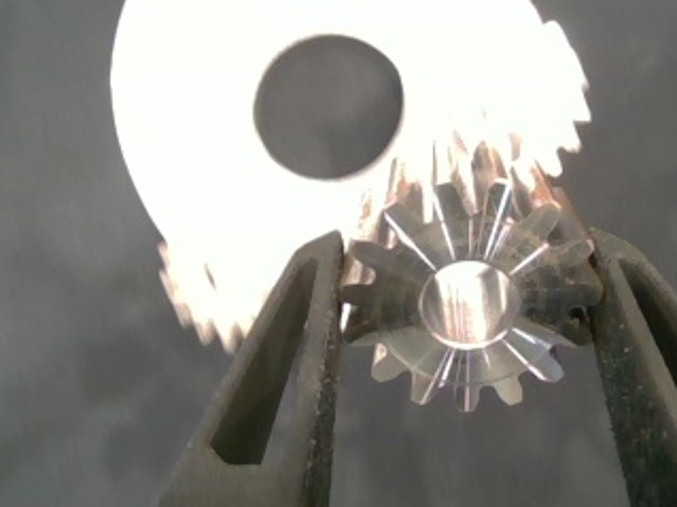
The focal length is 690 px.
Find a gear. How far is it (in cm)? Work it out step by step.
Location: (470, 285)
Edge pixels: (376, 350), (578, 225)
Size in pixels = √((578 − 376)² + (350 − 225)²) = 238 px
True size ≈ 3.9 cm
Distance = focal length × true size / size in pixels = 690 × 3.9 / 238 = 11.3 cm
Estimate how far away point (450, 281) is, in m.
0.108
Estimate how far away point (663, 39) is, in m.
0.210
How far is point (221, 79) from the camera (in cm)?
21.8
